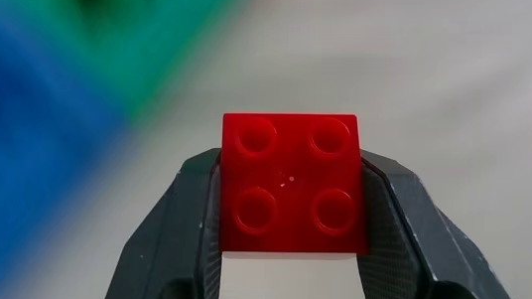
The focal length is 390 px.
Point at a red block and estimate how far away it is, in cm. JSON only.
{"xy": [292, 183], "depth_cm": 8.7}
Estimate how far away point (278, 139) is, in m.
0.091
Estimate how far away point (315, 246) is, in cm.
8.4
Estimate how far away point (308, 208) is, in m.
0.085
